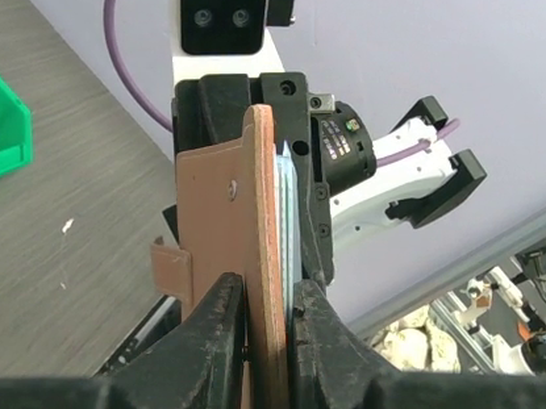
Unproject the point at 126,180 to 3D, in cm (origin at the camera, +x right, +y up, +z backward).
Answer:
(-21.9, 3.5, -85.4)

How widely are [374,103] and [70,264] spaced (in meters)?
0.491

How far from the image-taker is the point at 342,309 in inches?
39.84

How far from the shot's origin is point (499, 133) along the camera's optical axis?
0.829 metres

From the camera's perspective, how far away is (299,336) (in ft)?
0.322

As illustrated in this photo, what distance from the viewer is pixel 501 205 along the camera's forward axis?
868 millimetres

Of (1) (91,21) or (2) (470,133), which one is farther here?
(1) (91,21)

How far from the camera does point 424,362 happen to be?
100.2cm

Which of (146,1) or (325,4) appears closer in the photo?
(325,4)

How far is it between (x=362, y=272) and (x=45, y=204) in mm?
526

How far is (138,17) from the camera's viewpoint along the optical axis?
91.3 centimetres

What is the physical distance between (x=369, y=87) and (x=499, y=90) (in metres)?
0.184

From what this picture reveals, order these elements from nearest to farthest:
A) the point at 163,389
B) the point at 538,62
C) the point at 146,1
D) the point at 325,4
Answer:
1. the point at 163,389
2. the point at 538,62
3. the point at 325,4
4. the point at 146,1

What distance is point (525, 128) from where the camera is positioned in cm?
81.6

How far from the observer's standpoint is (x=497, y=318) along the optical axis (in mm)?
1519

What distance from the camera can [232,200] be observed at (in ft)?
0.446

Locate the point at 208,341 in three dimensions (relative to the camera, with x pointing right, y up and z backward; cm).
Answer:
(-1.1, -2.3, -9.5)

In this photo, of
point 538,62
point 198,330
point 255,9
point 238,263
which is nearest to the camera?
point 198,330

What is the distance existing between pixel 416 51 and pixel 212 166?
0.736 metres

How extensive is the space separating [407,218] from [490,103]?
1.105ft

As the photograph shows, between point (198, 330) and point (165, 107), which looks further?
point (165, 107)

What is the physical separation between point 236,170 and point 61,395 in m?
0.102

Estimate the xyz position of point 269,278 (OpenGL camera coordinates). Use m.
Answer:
(-0.001, -0.015, -0.118)
